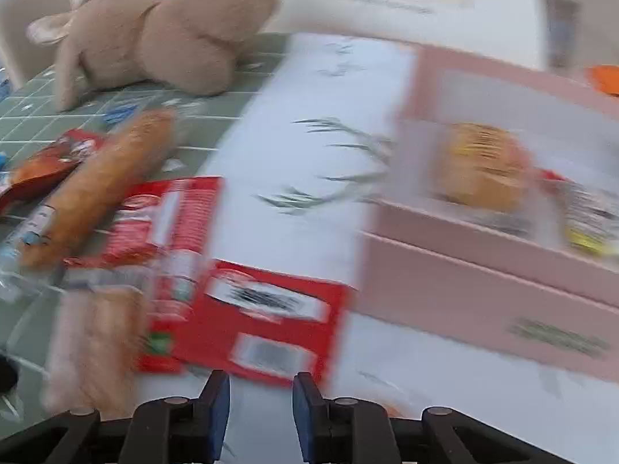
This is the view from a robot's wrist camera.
- To stop the long red packet at [257, 324] from being pushed sideways into the red pouch at [50, 164], which side of the long red packet at [257, 324] should a stopper go on, right or left, as the camera sees it?
= left
- Compared with the long red packet at [257, 324], does the brown plush toy at [184, 40] need the focus ring turned more toward infinity?
= yes
- Which way in the image should the red pouch at [50, 164] be dragged so it ends up nearer the brown plush toy at [184, 40], right or left?
= right
- Which image half, right or left, should the arm drop a lid in so it shares a side with the brown plush toy at [184, 40]?
= left
